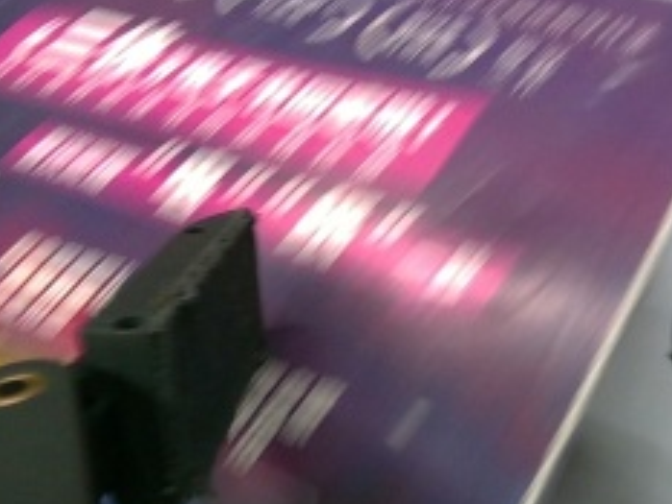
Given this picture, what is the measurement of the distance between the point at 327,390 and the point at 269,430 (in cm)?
1.6

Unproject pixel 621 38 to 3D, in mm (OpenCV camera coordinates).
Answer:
(64, -48, 132)

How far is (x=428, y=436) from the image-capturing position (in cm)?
10.0

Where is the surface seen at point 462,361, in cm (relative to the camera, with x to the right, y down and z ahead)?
(2.2, 1.9, 10.5)

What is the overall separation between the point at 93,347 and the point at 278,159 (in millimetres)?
73

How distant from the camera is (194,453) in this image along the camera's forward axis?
74 mm

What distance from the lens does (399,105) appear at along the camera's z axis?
0.446 feet

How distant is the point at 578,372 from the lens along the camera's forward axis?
0.325 feet

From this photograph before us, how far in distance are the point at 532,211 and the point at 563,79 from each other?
0.115ft

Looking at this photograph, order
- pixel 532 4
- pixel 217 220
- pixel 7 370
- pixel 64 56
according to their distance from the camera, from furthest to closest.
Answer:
1. pixel 64 56
2. pixel 532 4
3. pixel 217 220
4. pixel 7 370

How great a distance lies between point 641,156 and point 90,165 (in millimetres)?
116

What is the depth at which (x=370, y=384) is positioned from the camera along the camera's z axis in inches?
4.20

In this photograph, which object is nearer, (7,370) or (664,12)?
(7,370)

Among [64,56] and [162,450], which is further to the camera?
[64,56]

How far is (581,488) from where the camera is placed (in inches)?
4.73

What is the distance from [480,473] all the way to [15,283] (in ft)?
0.312

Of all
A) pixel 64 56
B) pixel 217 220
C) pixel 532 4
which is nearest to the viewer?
pixel 217 220

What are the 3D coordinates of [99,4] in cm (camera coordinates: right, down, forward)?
(-6.1, -6.5, 17.1)

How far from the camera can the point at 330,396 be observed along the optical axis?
0.107 meters

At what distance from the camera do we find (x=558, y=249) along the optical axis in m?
0.111

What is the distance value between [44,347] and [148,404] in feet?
0.129

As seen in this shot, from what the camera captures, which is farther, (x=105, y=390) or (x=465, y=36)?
(x=465, y=36)

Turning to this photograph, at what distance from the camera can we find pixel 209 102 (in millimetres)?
147
